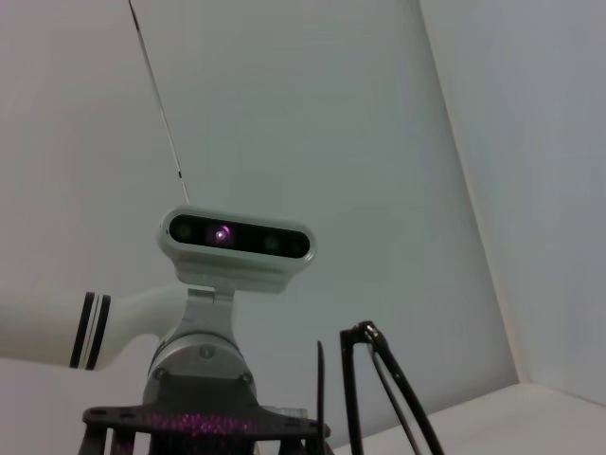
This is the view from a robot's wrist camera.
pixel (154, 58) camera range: 69.6 centimetres.
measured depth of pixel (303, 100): 73.4 centimetres.
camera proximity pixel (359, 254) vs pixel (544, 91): Pixel (544, 91).
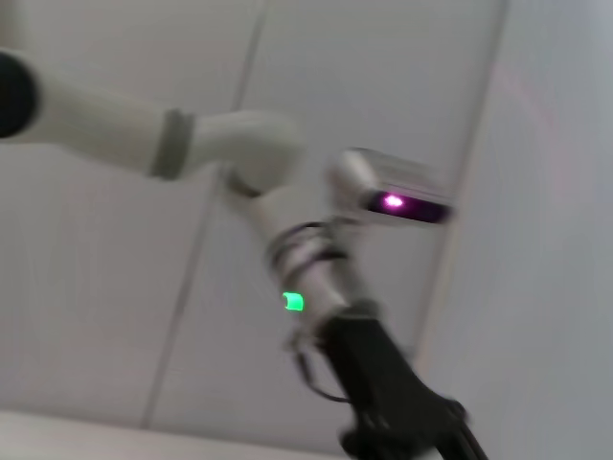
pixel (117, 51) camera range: 72.4 centimetres.
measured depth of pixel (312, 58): 80.5 centimetres.
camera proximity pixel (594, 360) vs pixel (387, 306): Pixel (594, 360).
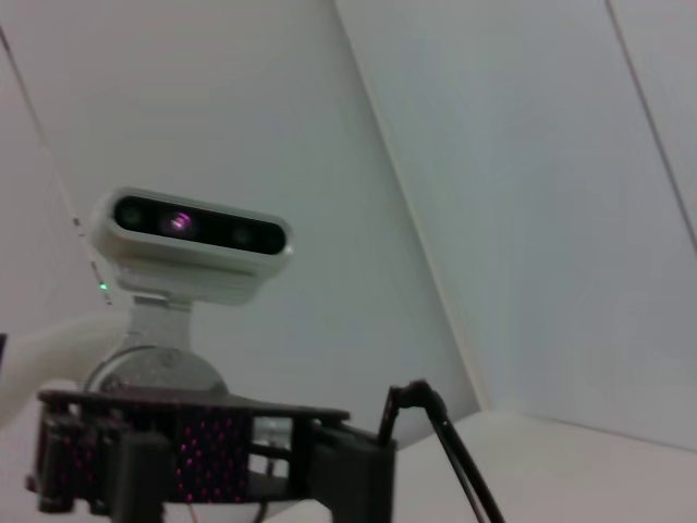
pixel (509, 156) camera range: 64.3 centimetres.
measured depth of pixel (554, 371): 69.8 centimetres.
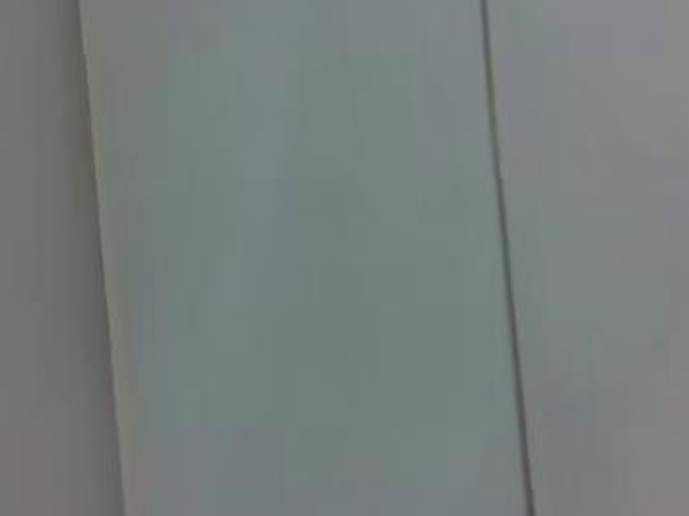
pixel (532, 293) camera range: 51.0 centimetres.
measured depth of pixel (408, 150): 57.5 centimetres.
